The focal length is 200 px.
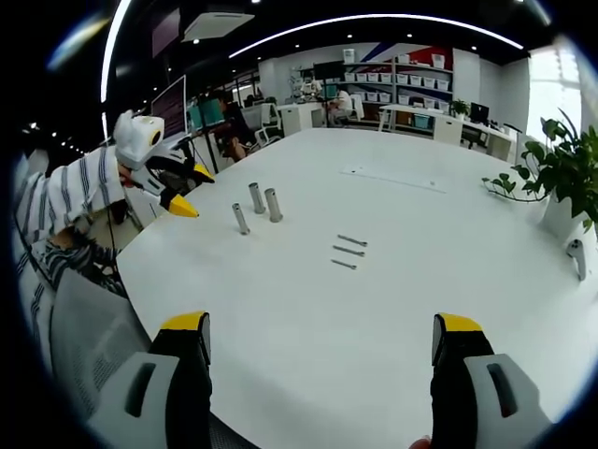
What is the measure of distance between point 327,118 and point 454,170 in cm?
365.5

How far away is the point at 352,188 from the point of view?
1.489ft

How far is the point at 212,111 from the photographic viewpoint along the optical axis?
1.461 m

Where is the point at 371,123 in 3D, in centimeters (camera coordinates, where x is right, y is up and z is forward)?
(148.2, 257.3, 422.4)

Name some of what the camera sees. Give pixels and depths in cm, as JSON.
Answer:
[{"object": "cotter pins", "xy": [348, 251], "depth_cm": 30.2}]

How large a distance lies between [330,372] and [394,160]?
61.3cm

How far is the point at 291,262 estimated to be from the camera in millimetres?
296

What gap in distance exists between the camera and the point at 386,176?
49.2cm

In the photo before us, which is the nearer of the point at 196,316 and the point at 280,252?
the point at 196,316

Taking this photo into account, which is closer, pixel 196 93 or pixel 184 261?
pixel 184 261

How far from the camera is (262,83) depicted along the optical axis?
4844mm

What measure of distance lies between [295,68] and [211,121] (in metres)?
4.793

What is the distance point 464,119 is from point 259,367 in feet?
11.583

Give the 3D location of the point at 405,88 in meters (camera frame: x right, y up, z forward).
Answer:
(2.304, 3.408, 3.505)

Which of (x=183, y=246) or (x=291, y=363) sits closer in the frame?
(x=291, y=363)

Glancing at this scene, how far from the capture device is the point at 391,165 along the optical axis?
0.552 meters

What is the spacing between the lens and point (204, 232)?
383 millimetres

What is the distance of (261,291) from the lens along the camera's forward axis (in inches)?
10.19
